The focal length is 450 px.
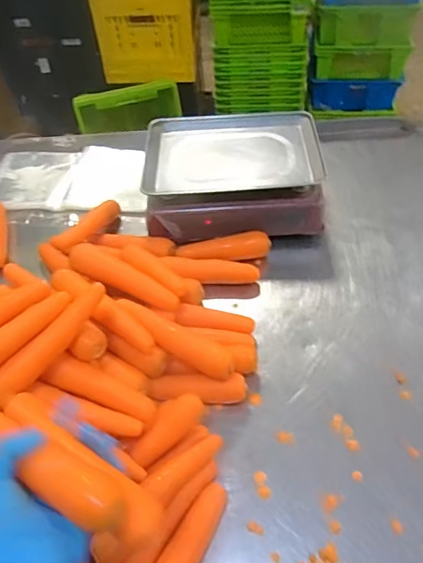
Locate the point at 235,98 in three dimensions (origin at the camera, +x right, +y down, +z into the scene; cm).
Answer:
(10.8, -80.7, 200.9)

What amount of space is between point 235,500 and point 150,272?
34.7 centimetres

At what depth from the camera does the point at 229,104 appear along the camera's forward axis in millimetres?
2040

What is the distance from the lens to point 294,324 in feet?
2.381

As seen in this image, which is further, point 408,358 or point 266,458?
point 408,358

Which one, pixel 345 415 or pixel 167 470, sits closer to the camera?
pixel 167 470

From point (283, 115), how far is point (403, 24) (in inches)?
47.47

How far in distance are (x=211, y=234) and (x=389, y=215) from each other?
1.137 feet

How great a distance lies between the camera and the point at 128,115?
1760 mm

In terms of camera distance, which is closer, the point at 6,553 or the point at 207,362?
the point at 6,553

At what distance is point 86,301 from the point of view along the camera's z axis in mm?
573

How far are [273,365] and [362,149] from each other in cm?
60.1

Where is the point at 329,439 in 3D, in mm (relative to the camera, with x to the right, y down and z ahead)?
(158, 213, 602)

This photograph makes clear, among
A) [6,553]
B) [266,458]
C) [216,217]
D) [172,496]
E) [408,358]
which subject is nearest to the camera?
[6,553]

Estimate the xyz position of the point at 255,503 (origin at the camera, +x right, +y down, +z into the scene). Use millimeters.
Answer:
(55, 274, 552)

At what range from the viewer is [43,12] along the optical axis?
5.854ft

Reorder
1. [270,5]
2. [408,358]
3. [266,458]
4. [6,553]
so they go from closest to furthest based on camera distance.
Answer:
[6,553]
[266,458]
[408,358]
[270,5]

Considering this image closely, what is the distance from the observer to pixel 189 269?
2.452ft

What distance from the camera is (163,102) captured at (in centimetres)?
178.6

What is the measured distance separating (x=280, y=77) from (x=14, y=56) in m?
1.099

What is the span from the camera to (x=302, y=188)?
80.2 centimetres

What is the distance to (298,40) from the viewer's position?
5.985 feet

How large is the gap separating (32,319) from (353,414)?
0.441m
